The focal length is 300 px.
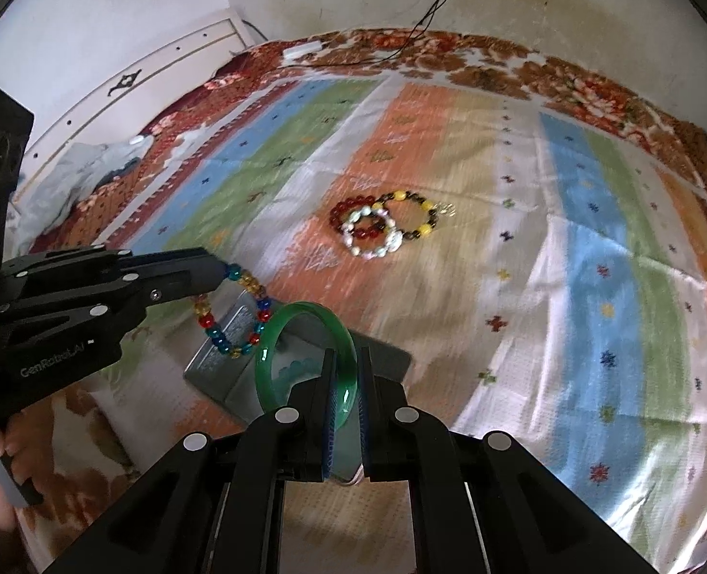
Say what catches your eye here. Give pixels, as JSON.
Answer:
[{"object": "white carved headboard", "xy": [126, 93]}]

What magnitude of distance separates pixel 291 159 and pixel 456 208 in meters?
0.264

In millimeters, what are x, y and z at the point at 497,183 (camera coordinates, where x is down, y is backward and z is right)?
(-142, -356, 198)

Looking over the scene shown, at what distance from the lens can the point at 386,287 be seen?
0.290 meters

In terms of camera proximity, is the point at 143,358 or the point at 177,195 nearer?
the point at 143,358

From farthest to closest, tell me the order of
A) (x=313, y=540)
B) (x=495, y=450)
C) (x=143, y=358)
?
(x=143, y=358), (x=313, y=540), (x=495, y=450)

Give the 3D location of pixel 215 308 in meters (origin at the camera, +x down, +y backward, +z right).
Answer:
(0.023, -0.294, -0.148)

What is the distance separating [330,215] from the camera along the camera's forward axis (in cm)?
35.1

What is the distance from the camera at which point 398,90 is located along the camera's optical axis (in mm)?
556

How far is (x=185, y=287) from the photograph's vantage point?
0.117 m

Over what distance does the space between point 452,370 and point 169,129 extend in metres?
0.859

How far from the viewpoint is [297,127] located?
1.636ft

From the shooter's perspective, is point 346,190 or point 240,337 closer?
point 240,337

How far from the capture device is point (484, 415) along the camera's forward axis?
205 millimetres

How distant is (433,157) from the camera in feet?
1.318

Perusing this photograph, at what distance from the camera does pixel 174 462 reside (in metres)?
0.054

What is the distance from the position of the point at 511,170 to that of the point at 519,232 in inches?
5.21

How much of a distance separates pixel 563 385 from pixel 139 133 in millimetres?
1113
